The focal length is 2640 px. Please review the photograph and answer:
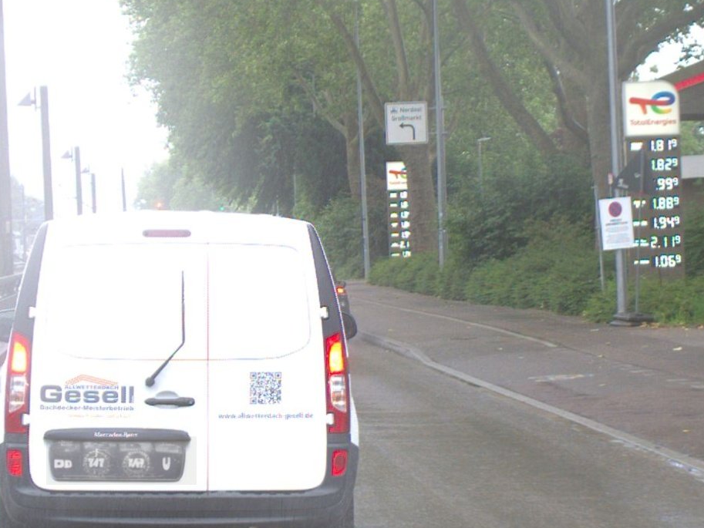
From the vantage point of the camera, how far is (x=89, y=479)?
1194cm

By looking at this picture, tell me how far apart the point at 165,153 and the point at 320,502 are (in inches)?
68.1

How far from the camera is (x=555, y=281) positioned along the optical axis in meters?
54.7

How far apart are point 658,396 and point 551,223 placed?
118 ft

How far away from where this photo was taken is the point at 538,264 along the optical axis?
60.5 metres

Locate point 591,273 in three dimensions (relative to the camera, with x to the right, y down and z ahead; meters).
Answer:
(4.59, 0.17, 51.12)

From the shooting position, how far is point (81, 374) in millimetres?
11936

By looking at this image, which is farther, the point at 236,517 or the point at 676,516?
the point at 676,516

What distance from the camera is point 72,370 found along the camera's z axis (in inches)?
470

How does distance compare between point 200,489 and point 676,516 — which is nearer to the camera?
point 200,489

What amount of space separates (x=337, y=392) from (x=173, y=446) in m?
0.79

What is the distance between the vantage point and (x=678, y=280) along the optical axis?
1853 inches

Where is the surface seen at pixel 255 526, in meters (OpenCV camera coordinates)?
(-0.44, 1.18, 11.92)

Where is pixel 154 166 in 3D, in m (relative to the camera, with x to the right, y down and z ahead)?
(-0.89, -0.44, 11.95)

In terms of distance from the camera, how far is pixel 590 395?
29028mm

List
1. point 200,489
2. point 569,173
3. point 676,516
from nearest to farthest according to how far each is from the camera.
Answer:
point 200,489, point 676,516, point 569,173

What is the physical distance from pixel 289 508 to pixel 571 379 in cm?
2007

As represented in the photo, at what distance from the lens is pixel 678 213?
159ft

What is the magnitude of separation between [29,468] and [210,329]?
103 centimetres

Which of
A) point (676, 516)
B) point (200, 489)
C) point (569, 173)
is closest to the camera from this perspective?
point (200, 489)

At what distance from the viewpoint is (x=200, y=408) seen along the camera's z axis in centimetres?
1194

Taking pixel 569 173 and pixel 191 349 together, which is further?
pixel 569 173

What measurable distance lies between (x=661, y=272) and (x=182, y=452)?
37244 mm
